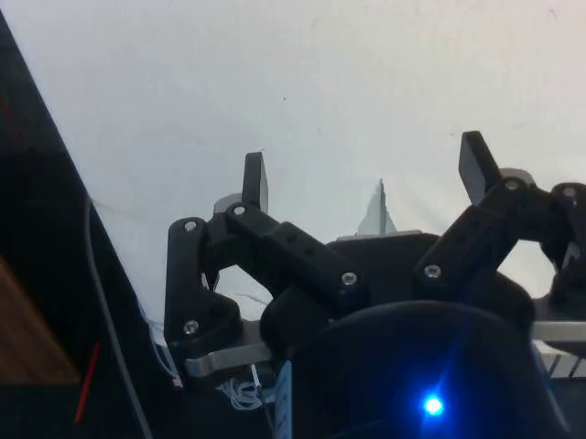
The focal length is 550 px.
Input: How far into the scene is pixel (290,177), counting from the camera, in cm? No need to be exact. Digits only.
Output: 69
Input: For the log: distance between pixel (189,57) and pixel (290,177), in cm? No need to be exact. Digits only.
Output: 19
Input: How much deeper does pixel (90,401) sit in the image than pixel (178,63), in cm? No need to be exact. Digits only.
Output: 55
